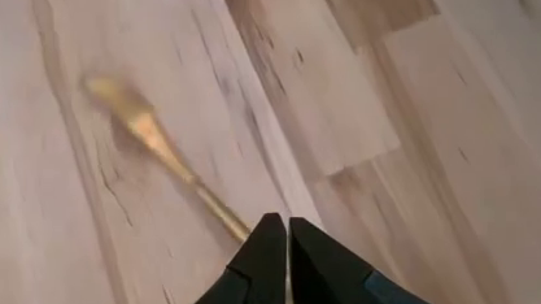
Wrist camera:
Prompt: For my depth test, please say which of pixel (327, 150) and pixel (51, 76) is the farther object. Answer in a sentence.
Response: It would be pixel (51, 76).

Prompt: Looking at this photo, what's the depth of pixel (456, 98)? Use mm. Tell me briefly.
Response: 183 millimeters from the camera.

Prompt: Need depth of pixel (239, 103) from the camera. Use mm. Tell me briefly.
Response: 195 millimeters from the camera.

Prompt: Let me know the depth of pixel (260, 289). Use mm. Answer in a sentence.
Response: It's roughly 67 millimeters from the lens.

Prompt: What's the camera depth reading for pixel (436, 37)? Use mm. Tell me briefly.
Response: Estimated at 192 millimeters.

